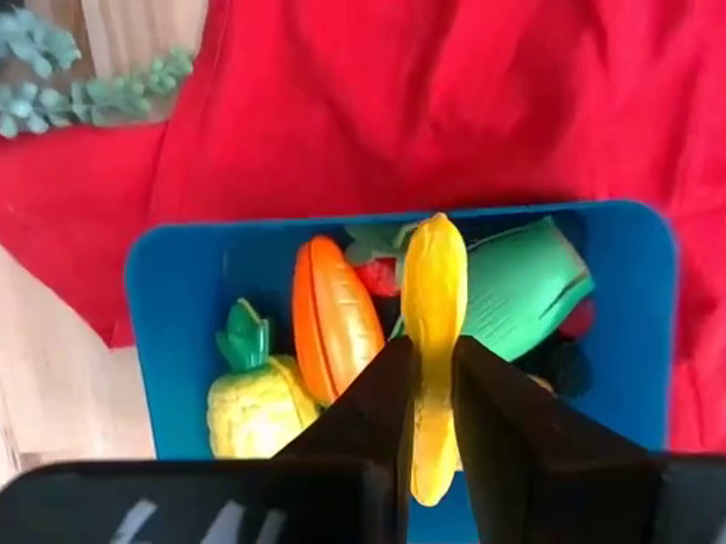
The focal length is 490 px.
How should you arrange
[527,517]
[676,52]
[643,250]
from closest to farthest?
1. [527,517]
2. [643,250]
3. [676,52]

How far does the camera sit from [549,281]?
0.583 feet

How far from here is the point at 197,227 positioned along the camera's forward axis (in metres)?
0.170

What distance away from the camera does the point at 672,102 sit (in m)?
0.198

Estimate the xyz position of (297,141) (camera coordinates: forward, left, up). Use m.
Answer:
(0.220, 0.029, 0.058)

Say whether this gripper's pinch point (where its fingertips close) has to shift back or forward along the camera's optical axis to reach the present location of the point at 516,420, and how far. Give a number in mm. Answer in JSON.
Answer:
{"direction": "back", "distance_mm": 43}

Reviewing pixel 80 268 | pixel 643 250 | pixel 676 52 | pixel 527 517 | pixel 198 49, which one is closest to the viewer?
pixel 527 517

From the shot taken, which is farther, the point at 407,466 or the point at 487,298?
the point at 487,298

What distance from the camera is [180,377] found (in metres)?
0.200

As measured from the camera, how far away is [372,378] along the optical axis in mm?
82

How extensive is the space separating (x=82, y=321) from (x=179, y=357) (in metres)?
0.090

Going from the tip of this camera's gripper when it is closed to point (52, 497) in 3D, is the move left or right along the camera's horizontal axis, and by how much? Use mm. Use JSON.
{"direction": "left", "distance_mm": 40}

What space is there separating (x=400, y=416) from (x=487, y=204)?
158mm

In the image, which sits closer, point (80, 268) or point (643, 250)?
point (643, 250)

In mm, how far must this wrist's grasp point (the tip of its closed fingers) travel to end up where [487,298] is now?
81

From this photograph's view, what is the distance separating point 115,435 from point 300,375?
0.122m

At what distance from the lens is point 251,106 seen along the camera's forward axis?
22.1 cm

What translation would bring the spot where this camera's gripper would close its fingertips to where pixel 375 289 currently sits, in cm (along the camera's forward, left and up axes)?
(9.5, 1.1, 1.2)

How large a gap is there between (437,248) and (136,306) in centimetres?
12.1

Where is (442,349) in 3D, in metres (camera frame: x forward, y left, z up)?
(0.103, -0.017, -0.016)

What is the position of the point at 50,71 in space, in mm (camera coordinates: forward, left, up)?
(216, 133, 86)

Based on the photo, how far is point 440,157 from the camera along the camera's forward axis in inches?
8.44

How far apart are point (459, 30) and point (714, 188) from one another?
0.127m

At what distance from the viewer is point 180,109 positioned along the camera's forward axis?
0.225m

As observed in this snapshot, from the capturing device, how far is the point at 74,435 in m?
0.268

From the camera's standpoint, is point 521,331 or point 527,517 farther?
point 521,331

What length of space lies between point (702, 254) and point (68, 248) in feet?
0.965
